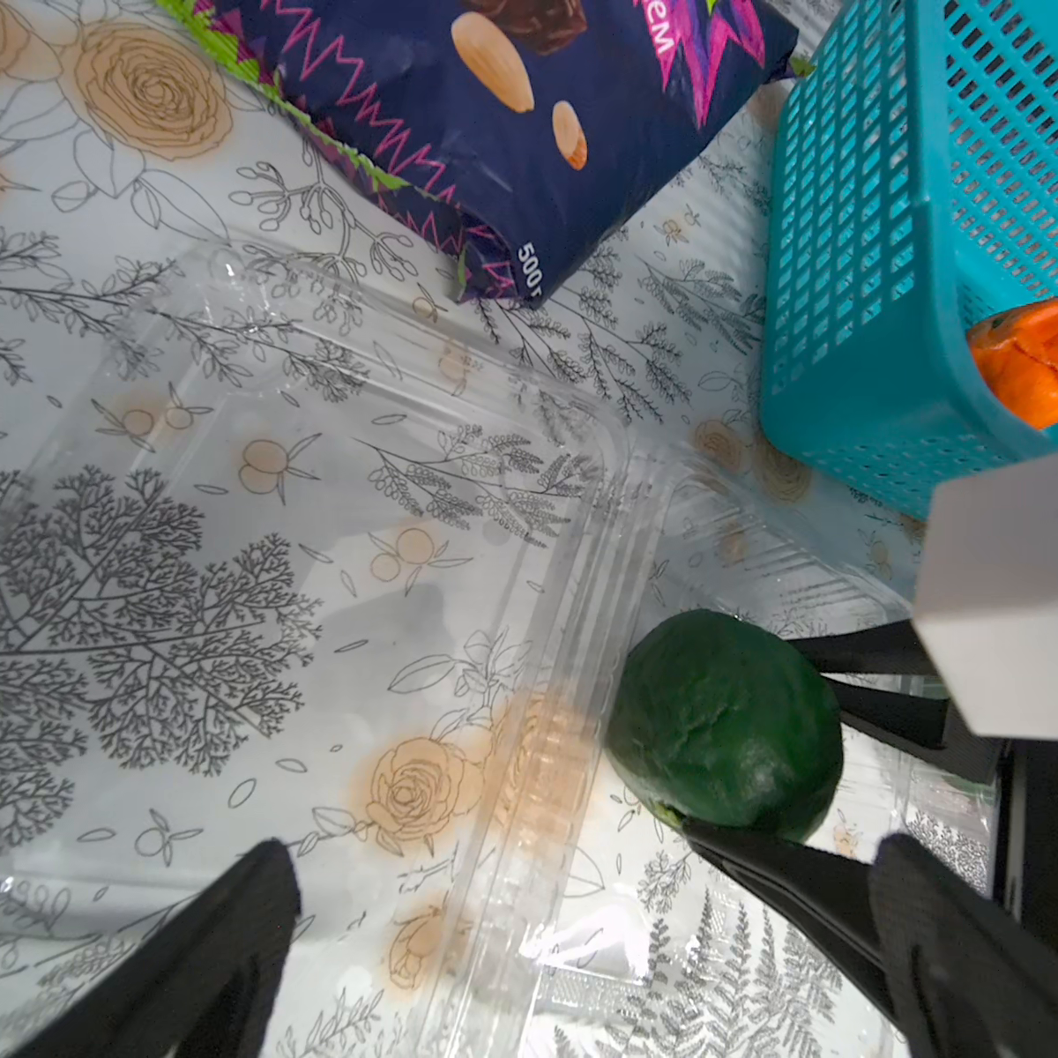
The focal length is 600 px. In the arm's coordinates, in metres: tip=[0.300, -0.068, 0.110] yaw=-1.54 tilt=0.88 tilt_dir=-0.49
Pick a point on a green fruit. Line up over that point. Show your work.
Green fruit: at (723, 736)
Spot straight below the gripper: (410, 789)
Offset right in the picture ≈ 0.065 m
Offset up in the picture ≈ 0.015 m
Picture right, in the arm's axes = (cos(yaw), sin(yaw)) = (cos(-1.54), sin(-1.54)) = (0.031, -1.000)
Picture up, in the arm's axes = (-sin(yaw), cos(yaw)) = (1.000, 0.031)
Move = offset right × picture right + offset up × picture up = 0.065 × (0.031, -1.000) + 0.015 × (1.000, 0.031) = (0.017, -0.065) m
Goal = tip + move = (0.300, -0.068) + (0.017, -0.065) = (0.317, -0.133) m
Distance to move = √(0.017² + (-0.065)²) = 0.067 m
Lined up to begin with (within 0.02 m)? 0.067 ≥ 0.02, so no
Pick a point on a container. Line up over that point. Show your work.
Container: at (987, 182)
Spot straight below the gripper: (410, 789)
Offset right in the picture ≈ 0.313 m
Offset up in the picture ≈ 0.305 m
Picture right, in the arm's axes = (cos(yaw), sin(yaw)) = (cos(-1.54), sin(-1.54)) = (0.031, -1.000)
Picture up, in the arm's axes = (-sin(yaw), cos(yaw)) = (1.000, 0.031)
Move = offset right × picture right + offset up × picture up = 0.313 × (0.031, -1.000) + 0.305 × (1.000, 0.031) = (0.315, -0.304) m
Goal = tip + move = (0.300, -0.068) + (0.315, -0.304) = (0.615, -0.372) m
Distance to move = √(0.315² + (-0.304)²) = 0.438 m
Lined up to begin with (within 0.02 m)? 0.438 ≥ 0.02, so no
